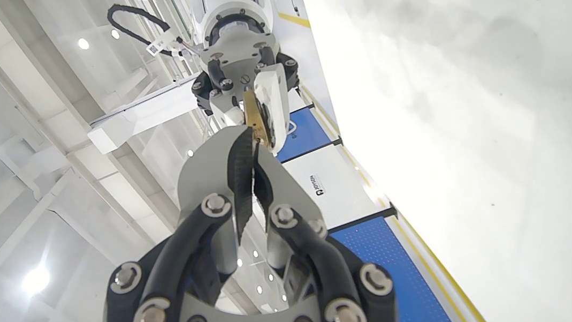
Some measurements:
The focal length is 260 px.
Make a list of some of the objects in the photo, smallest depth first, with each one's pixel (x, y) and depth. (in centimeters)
- white partition panel: [341, 197], 290.6 cm
- blue partition panel: [308, 135], 415.8 cm

